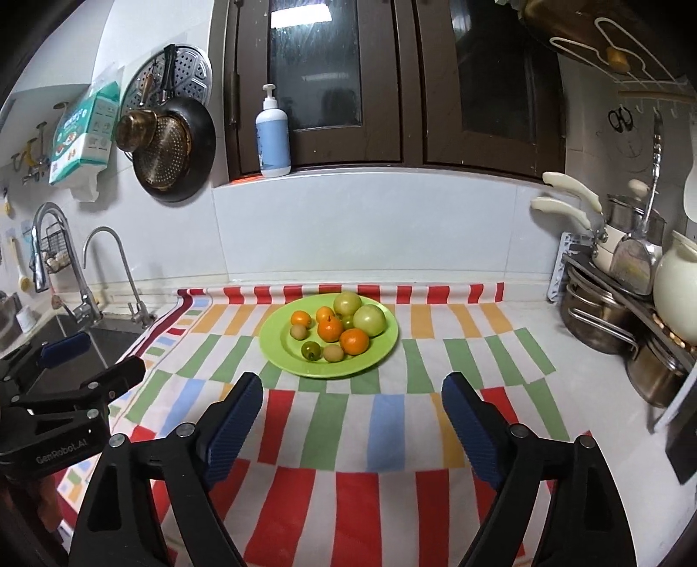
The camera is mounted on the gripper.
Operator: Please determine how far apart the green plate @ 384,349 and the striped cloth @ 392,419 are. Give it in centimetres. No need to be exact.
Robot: Approx. 11 cm
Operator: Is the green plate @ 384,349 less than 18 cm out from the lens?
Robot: No
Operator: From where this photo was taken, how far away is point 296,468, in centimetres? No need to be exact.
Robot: Approx. 23 cm
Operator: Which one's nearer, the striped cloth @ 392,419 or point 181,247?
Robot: The striped cloth @ 392,419
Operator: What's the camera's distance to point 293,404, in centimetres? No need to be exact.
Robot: Approx. 31 cm
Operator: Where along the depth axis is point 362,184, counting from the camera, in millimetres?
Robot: Approx. 433 mm
